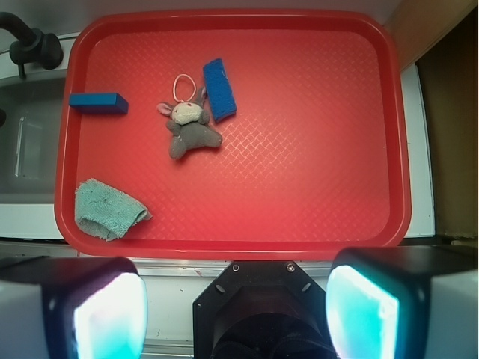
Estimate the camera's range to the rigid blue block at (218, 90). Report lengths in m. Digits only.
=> 0.301
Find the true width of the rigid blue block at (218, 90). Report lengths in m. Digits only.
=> 0.028
